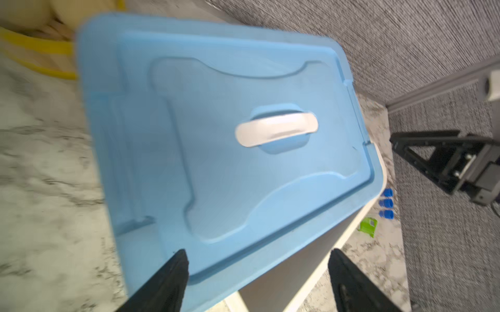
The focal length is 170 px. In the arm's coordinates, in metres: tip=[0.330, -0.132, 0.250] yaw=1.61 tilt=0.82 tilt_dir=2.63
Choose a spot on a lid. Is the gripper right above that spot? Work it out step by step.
Lid: at (237, 153)
Going straight down, the gripper lands at: (218, 239)
Error right in the picture ≈ 0.017 m
Error up in the picture ≈ 0.072 m
Picture right, in the arm's axes = (cos(yaw), sin(yaw)) = (cos(1.61), sin(1.61)) = (-0.039, 0.999)
Picture up, in the arm's axes = (-sin(yaw), cos(yaw)) = (-0.999, -0.039)
Move = error right · picture right + error up · picture up = 0.017 · (-0.039, 0.999) + 0.072 · (-0.999, -0.039) = (-0.073, 0.014) m
Goal = tip + move = (0.330, -0.132) + (-0.073, 0.014) = (0.257, -0.118) m
Length of the move = √((-0.073)² + 0.014²) = 0.074 m
Lined up (within 0.02 m)? 0.074 ≥ 0.02, so no
